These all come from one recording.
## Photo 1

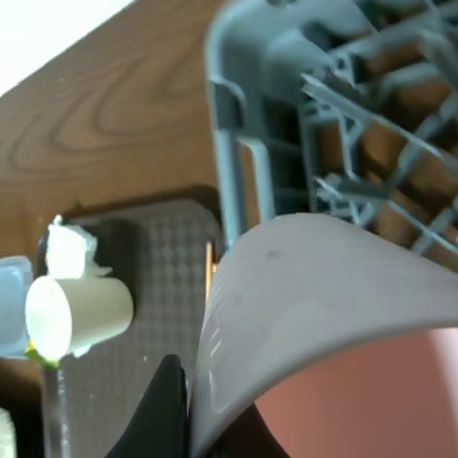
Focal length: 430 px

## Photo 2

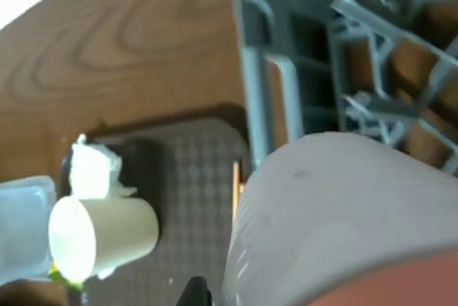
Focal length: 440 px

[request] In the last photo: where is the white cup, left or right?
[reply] left
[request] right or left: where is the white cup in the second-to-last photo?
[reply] left
